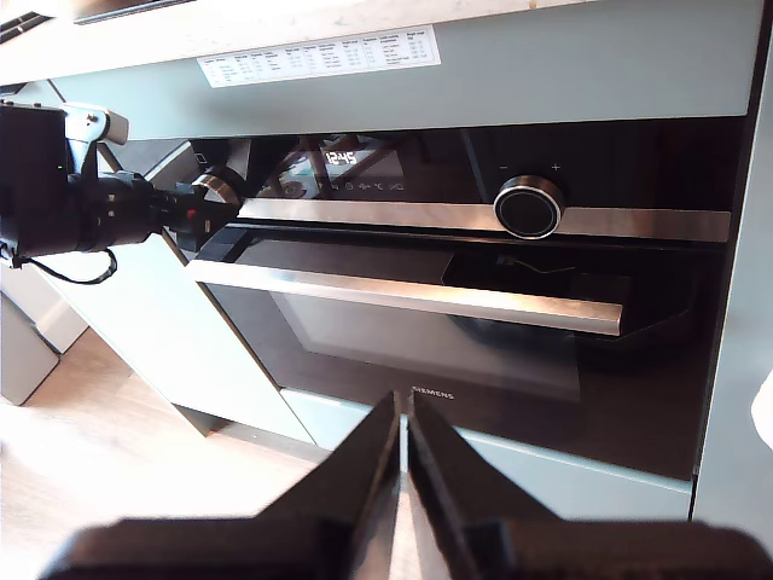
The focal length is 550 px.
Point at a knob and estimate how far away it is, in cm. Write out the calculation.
Pixel: (529, 202)
Edge pixels: (498, 197), (561, 218)
Size in the image = √((561 - 498)² + (218 - 197)²) = 66 px
Real size ≈ 4.3 cm
Depth = focal length × real size / size in the image = 550 × 4.3 / 66 = 35.8 cm
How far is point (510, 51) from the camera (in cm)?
29.0
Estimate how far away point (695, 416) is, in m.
0.468
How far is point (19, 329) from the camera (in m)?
1.597
